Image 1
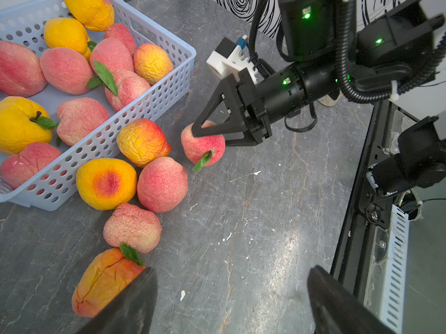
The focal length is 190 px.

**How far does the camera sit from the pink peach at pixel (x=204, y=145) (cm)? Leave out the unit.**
27.7

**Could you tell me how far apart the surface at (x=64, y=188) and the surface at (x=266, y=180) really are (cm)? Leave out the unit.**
31.2

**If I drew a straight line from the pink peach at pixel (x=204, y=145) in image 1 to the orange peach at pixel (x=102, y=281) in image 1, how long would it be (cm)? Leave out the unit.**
19.0

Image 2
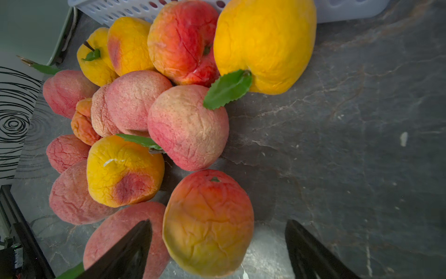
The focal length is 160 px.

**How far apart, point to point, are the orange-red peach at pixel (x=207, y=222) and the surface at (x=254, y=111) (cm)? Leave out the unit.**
10.1

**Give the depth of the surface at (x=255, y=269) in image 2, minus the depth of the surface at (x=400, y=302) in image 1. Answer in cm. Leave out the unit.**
-17.3

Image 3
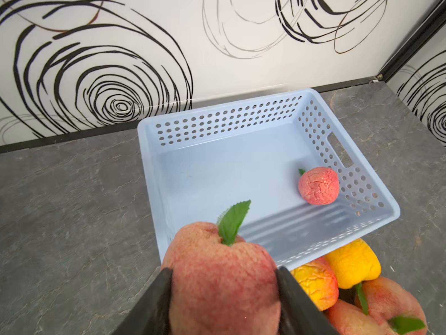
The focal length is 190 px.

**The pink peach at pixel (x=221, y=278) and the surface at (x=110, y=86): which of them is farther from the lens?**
surface at (x=110, y=86)

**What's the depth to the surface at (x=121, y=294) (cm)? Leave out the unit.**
25.9

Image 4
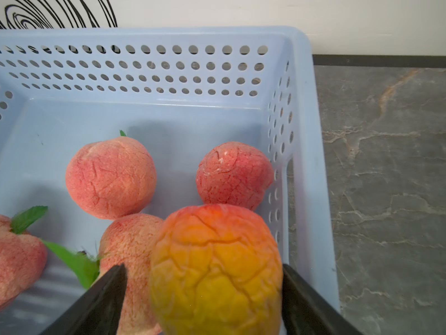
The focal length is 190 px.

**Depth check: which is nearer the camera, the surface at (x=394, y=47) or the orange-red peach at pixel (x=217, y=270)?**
orange-red peach at pixel (x=217, y=270)

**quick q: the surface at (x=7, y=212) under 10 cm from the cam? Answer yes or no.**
no

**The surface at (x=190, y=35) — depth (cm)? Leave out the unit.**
15.2

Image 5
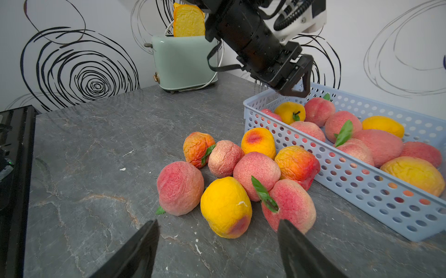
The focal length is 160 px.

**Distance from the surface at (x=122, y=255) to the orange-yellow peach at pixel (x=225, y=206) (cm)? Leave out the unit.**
13.5

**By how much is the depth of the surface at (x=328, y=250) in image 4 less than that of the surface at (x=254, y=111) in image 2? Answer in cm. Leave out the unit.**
5.4

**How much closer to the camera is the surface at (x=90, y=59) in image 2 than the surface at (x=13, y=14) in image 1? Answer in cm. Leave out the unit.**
12.7

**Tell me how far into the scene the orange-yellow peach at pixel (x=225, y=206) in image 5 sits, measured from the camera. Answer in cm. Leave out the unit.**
18.7

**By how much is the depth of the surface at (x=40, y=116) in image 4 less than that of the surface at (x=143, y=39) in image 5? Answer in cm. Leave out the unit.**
40.0

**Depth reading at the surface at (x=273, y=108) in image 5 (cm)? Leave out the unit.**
44.8

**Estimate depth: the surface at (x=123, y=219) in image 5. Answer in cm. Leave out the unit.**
23.7

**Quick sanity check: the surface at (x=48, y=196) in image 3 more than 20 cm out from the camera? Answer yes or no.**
yes

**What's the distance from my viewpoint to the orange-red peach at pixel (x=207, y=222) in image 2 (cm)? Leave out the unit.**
9.0

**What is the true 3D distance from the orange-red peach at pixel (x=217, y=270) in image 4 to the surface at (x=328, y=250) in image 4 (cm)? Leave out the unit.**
5.9

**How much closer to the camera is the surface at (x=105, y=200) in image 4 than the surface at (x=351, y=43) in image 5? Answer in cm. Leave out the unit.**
31.9

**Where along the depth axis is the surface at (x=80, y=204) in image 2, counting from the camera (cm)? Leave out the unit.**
16.3

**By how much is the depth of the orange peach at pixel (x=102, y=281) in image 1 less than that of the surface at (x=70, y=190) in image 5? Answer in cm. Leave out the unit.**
6.4

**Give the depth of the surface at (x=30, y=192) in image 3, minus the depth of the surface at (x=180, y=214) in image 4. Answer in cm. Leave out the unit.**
21.9

